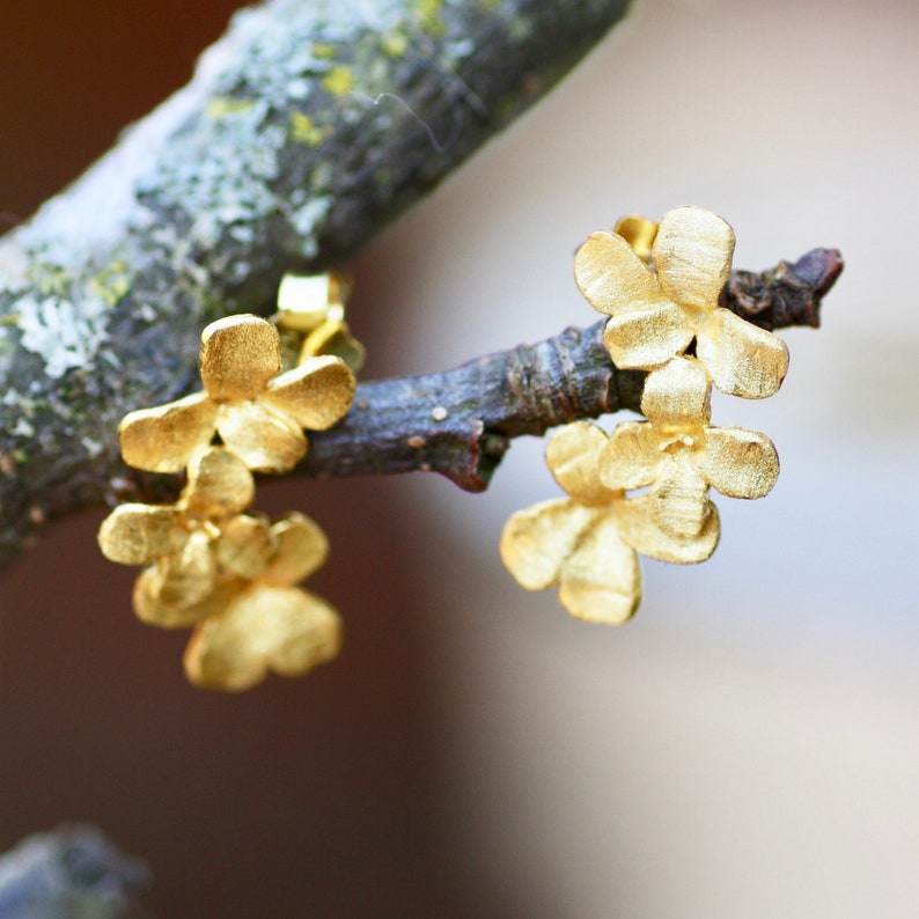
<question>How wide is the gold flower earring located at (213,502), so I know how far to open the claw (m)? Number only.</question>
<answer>0.013</answer>
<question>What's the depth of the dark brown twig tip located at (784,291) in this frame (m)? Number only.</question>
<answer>0.096</answer>
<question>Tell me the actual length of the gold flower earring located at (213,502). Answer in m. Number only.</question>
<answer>0.024</answer>
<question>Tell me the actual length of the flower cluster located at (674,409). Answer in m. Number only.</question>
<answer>0.025</answer>
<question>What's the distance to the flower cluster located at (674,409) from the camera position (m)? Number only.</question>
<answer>0.094</answer>
